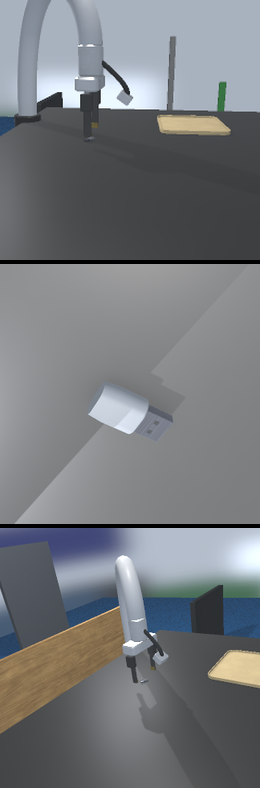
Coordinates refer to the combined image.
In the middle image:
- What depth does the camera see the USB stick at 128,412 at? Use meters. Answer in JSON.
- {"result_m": 0.130}
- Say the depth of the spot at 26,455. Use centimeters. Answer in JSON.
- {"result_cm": 15.9}
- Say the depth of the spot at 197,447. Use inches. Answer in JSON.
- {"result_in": 6.1}
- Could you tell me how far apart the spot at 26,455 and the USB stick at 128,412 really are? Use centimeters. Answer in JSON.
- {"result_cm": 5.7}
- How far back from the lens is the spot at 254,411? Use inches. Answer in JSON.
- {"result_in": 5.6}
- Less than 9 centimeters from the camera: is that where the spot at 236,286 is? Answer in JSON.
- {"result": false}
